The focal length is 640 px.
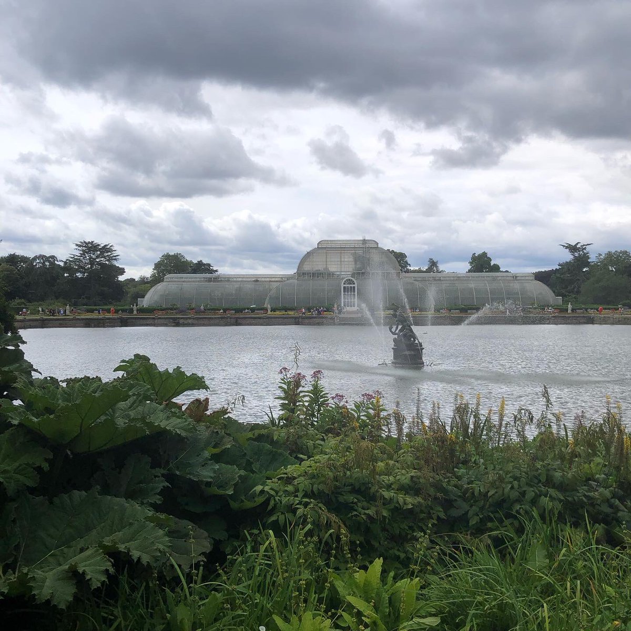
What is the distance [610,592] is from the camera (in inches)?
122

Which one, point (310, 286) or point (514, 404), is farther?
point (310, 286)

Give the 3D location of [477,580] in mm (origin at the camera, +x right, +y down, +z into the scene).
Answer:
(807, 1317, 3207)

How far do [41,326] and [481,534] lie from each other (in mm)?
47203

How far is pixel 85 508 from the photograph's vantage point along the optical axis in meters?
2.96

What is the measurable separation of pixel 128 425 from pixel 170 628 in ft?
3.07

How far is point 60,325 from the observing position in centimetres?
4756

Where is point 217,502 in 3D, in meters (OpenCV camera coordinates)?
(-0.56, 1.07, 3.66)

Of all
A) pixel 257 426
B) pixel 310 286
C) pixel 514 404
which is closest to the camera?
pixel 257 426

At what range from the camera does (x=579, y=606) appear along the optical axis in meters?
2.96

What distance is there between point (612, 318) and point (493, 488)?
50.6 m

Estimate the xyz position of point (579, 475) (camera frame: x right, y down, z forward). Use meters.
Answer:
(1.79, 1.08, 4.37)

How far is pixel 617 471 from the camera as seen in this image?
4512 millimetres

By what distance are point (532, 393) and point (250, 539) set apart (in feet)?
36.4

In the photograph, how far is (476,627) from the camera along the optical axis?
2.91 metres

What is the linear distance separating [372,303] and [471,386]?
47.4 m

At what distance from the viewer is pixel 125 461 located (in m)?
3.29

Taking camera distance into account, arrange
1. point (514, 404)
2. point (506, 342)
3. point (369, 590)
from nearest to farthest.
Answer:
point (369, 590), point (514, 404), point (506, 342)

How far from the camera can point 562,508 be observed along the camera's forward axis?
13.6 ft

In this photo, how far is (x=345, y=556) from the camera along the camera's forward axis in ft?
11.7

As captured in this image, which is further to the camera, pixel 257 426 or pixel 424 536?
pixel 257 426

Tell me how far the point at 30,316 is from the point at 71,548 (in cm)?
5121

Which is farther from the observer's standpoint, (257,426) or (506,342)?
(506,342)
